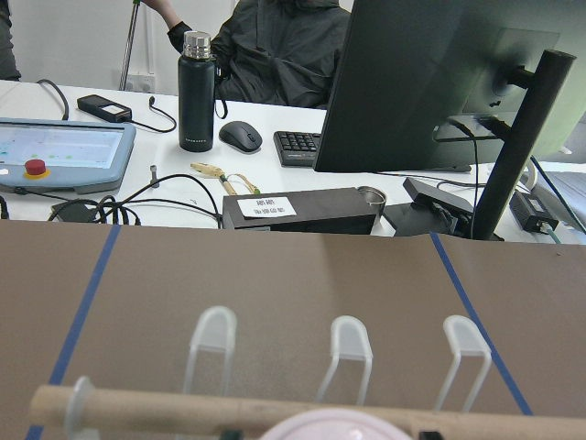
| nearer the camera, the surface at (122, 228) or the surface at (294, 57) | The surface at (122, 228). |
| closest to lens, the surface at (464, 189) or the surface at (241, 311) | The surface at (241, 311). |
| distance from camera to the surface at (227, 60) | 1.447 m. |
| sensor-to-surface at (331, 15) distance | 1.384 m. |
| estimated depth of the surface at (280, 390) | 0.357 m. |
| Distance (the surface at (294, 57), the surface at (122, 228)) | 1.021 m. |
